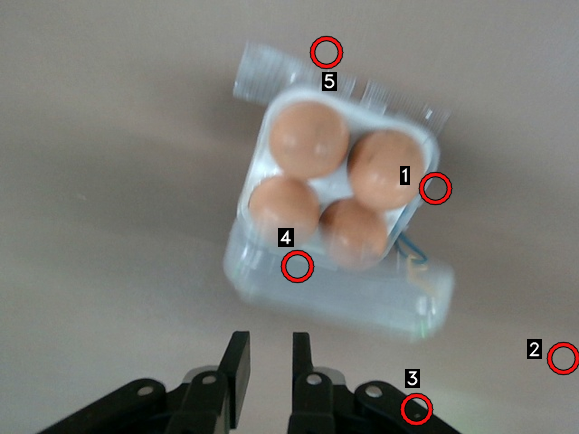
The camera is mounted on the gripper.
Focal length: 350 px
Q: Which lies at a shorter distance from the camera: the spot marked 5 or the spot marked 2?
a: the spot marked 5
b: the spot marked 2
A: a
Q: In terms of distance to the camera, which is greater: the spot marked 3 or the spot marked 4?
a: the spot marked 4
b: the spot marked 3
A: a
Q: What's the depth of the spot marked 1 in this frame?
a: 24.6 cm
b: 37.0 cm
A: a
